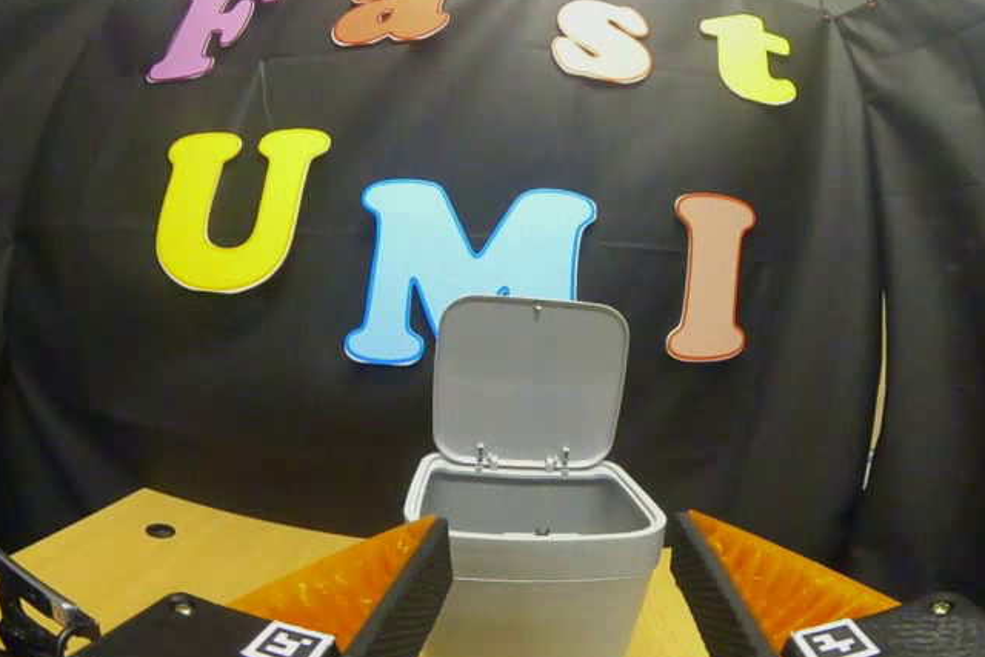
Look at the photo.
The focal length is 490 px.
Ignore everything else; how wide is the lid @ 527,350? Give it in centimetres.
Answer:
18.7cm
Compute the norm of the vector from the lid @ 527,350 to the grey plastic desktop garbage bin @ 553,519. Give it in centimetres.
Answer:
21.6cm
